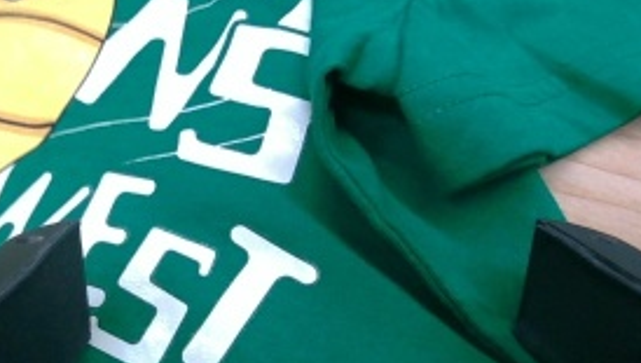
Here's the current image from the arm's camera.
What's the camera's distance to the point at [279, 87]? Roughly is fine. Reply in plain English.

In camera coordinates, the point at [279, 87] has a depth of 12 cm.

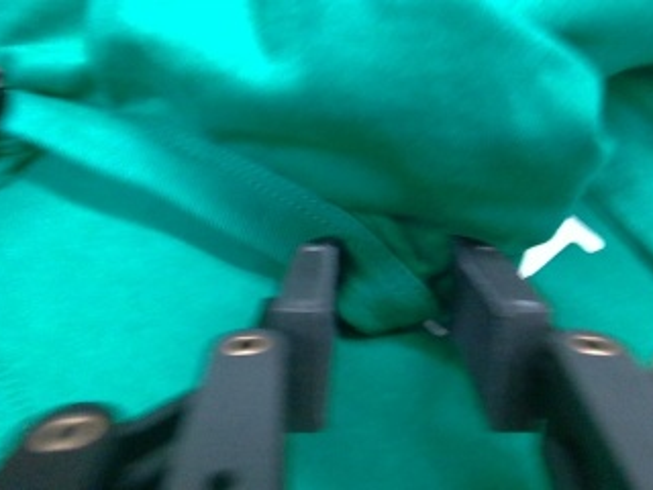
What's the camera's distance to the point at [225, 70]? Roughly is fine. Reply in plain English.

In camera coordinates, the point at [225, 70] has a depth of 9 cm.

